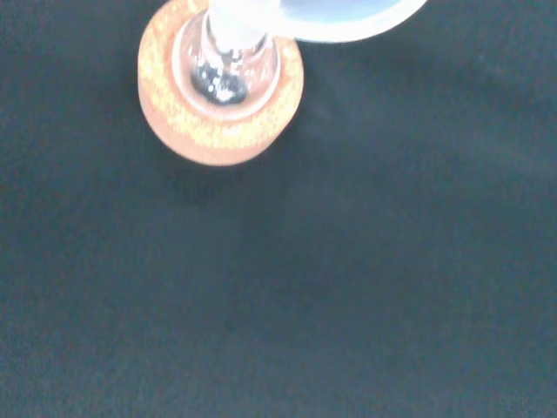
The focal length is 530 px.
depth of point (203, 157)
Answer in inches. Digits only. 10.2
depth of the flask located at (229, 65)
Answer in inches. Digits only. 8.9
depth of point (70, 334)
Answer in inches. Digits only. 9.5
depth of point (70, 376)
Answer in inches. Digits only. 9.4
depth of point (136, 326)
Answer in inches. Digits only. 9.8
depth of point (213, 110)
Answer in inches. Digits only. 9.7
